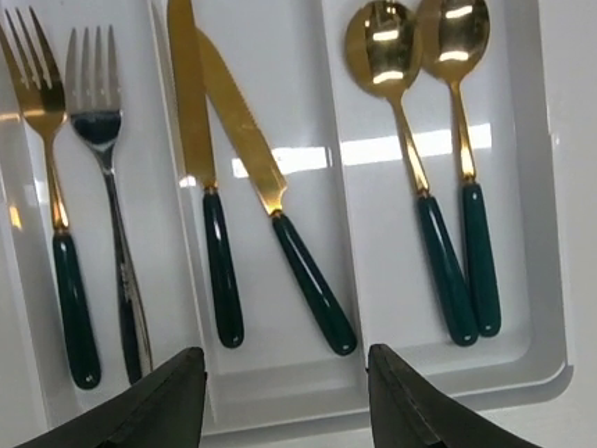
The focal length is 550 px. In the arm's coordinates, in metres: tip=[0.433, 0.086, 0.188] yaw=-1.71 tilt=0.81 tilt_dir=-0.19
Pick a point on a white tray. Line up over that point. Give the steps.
White tray: at (276, 9)
Spot straight below the gripper: (281, 303)
Error right in the picture ~ 0.000 m
Error up in the picture ~ 0.153 m
Picture right, in the arm's axes = (cos(yaw), sin(yaw)) = (cos(-1.71), sin(-1.71)) = (-0.139, -0.990)
Picture up, in the arm's axes = (-sin(yaw), cos(yaw)) = (0.990, -0.139)
Move = error right * picture right + error up * picture up = 0.000 * (-0.139, -0.990) + 0.153 * (0.990, -0.139) = (0.151, -0.021) m
New position = tip + move = (0.433, 0.086) + (0.151, -0.021) = (0.584, 0.065) m
Length of the move = sqrt(0.151**2 + (-0.021)**2) = 0.152 m
Lined up before moving (within 0.02 m)? 0.152 >= 0.02, so no
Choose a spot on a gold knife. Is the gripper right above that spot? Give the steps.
Gold knife: at (245, 136)
Spot straight below the gripper: (281, 303)
Error right in the picture ~ -0.017 m
Error up in the picture ~ 0.087 m
Picture right, in the arm's axes = (cos(yaw), sin(yaw)) = (cos(-1.71), sin(-1.71)) = (-0.139, -0.990)
Picture up, in the arm's axes = (-sin(yaw), cos(yaw)) = (0.990, -0.139)
Move = error right * picture right + error up * picture up = -0.017 * (-0.139, -0.990) + 0.087 * (0.990, -0.139) = (0.088, 0.005) m
New position = tip + move = (0.433, 0.086) + (0.088, 0.005) = (0.521, 0.091) m
Length of the move = sqrt(0.088**2 + 0.005**2) = 0.088 m
Lined up (within 0.02 m)? 0.088 >= 0.02, so no
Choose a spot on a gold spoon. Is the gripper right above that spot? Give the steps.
Gold spoon: at (451, 13)
Spot straight below the gripper: (281, 303)
Error right in the picture ~ 0.087 m
Error up in the picture ~ 0.146 m
Picture right, in the arm's axes = (cos(yaw), sin(yaw)) = (cos(-1.71), sin(-1.71)) = (-0.139, -0.990)
Picture up, in the arm's axes = (-sin(yaw), cos(yaw)) = (0.990, -0.139)
Move = error right * picture right + error up * picture up = 0.087 * (-0.139, -0.990) + 0.146 * (0.990, -0.139) = (0.132, -0.106) m
New position = tip + move = (0.433, 0.086) + (0.132, -0.106) = (0.565, -0.020) m
Length of the move = sqrt(0.132**2 + (-0.106)**2) = 0.169 m
Lined up (within 0.02 m)? 0.169 >= 0.02, so no
